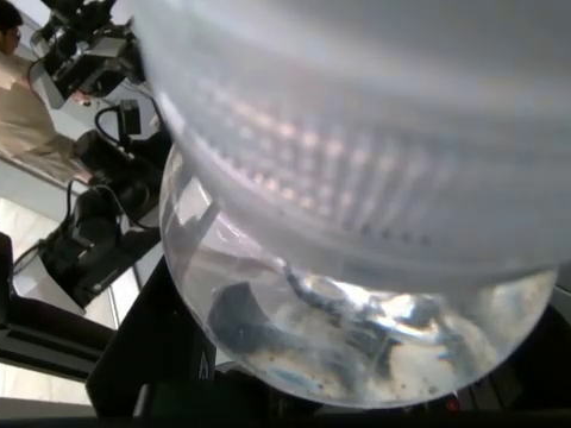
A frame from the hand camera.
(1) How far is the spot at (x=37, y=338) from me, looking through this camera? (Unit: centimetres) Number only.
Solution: 26.6
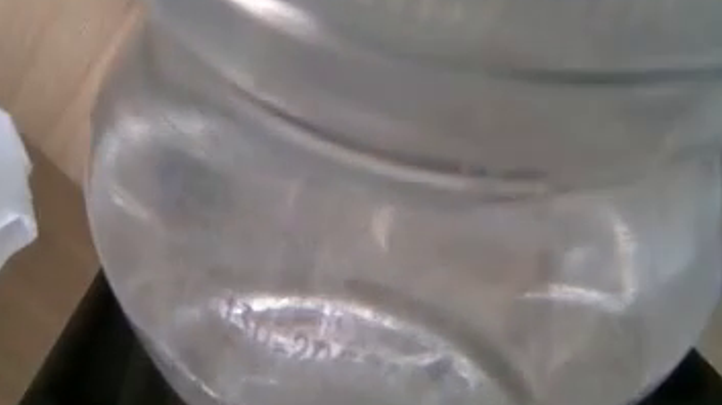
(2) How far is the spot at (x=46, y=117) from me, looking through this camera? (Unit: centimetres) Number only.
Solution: 36.9
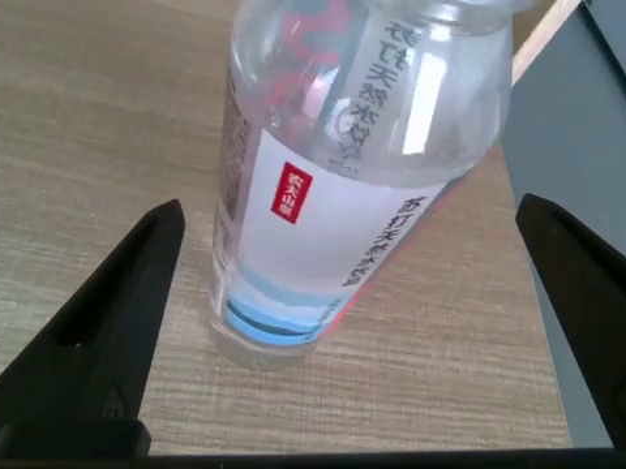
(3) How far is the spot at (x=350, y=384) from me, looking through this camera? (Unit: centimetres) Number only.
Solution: 20.6
